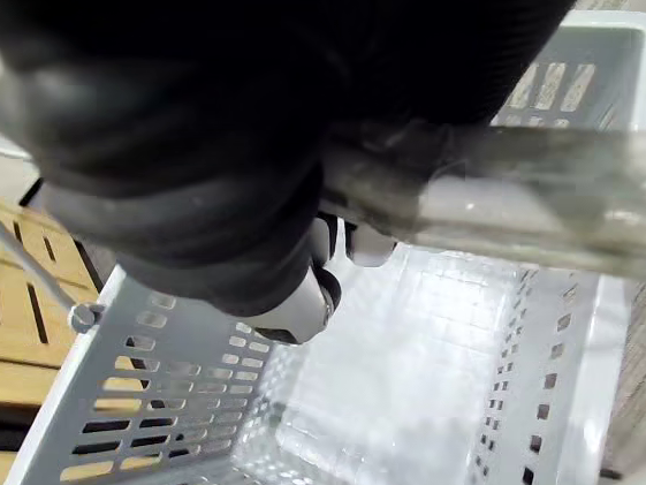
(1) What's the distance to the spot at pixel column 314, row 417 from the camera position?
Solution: I'd estimate 34.5 cm.
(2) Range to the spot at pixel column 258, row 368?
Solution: Around 36.4 cm.
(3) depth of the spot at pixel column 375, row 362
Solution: Roughly 34.5 cm from the viewpoint.
